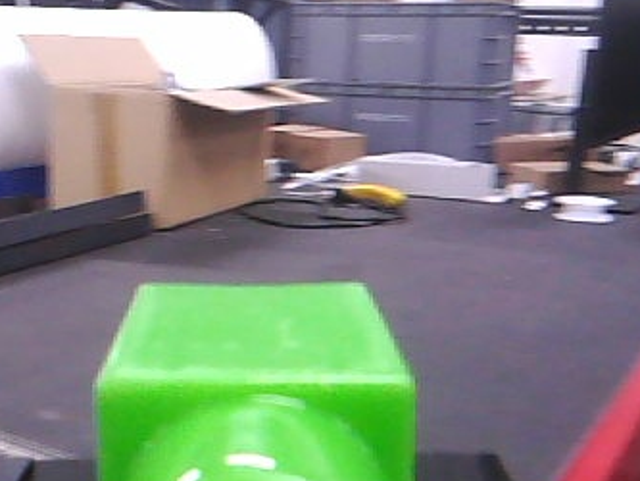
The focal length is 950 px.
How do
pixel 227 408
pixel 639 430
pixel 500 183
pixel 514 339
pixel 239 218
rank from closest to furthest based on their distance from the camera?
1. pixel 227 408
2. pixel 639 430
3. pixel 514 339
4. pixel 239 218
5. pixel 500 183

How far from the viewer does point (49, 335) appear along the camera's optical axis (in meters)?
1.156

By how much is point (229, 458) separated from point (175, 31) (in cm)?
224.1

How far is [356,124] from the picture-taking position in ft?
8.627

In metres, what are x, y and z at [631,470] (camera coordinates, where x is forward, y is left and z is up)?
(0.932, -0.290, -0.216)

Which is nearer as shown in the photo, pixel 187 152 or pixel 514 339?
pixel 514 339

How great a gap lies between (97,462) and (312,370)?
0.087 feet

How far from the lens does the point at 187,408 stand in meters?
0.096

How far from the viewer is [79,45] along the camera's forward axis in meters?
1.882

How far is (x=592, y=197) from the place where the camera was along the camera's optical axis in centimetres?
226.1

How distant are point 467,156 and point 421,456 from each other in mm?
2446

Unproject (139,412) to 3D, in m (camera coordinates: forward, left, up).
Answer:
(0.096, 0.018, -0.017)

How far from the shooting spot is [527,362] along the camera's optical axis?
3.700 feet

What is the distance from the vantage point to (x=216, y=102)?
1614 mm

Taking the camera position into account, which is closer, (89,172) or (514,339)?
(514,339)

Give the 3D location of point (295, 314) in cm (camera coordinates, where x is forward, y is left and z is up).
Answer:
(11.7, 0.3, -0.9)

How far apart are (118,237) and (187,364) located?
5.145ft

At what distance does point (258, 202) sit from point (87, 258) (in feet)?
1.852

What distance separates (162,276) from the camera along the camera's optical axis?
4.663ft

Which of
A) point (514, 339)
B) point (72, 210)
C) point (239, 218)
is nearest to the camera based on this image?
point (514, 339)

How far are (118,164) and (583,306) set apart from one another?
0.836m

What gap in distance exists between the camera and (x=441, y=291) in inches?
55.23

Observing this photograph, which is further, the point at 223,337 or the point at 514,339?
the point at 514,339
